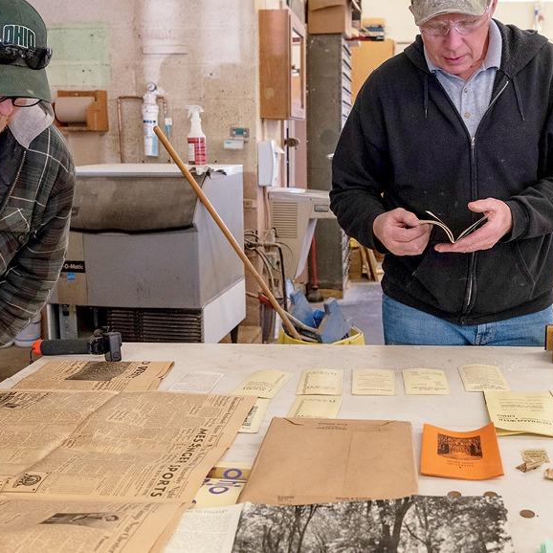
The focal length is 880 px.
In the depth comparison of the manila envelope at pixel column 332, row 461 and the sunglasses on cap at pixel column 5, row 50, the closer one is the manila envelope.
